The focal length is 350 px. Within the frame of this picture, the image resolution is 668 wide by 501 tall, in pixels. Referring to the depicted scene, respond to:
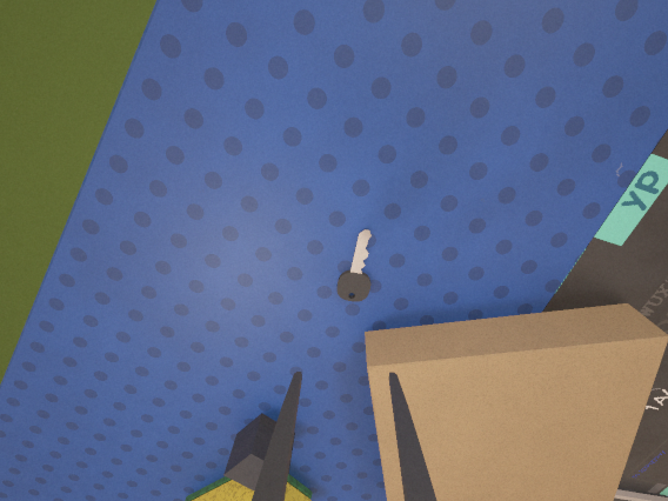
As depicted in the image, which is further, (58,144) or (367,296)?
(58,144)

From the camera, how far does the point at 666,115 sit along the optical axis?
162 mm

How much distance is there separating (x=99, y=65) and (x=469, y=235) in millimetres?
865

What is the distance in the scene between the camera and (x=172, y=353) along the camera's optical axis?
23.6cm

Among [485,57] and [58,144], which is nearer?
[485,57]

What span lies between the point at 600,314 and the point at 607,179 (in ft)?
0.262

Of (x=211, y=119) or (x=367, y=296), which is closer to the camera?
(x=211, y=119)

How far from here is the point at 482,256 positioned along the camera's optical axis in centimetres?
19.7

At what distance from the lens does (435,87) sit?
16.2 cm

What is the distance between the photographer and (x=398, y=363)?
191 millimetres

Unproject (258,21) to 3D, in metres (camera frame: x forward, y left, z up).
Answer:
(0.154, 0.032, 0.098)

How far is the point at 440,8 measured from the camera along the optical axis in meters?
0.149

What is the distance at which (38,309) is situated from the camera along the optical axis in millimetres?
224

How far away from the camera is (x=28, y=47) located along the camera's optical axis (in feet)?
2.416

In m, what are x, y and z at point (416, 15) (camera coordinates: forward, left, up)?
(0.151, -0.036, 0.100)

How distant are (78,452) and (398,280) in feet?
0.959

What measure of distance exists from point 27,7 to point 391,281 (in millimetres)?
934

